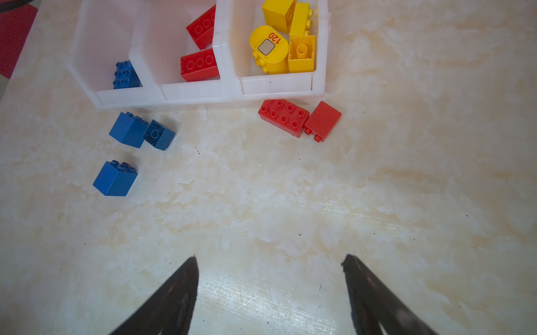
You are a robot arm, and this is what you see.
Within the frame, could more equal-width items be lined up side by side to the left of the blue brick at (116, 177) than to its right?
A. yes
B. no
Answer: B
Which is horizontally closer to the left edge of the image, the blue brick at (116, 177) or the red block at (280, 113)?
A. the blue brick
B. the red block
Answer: A
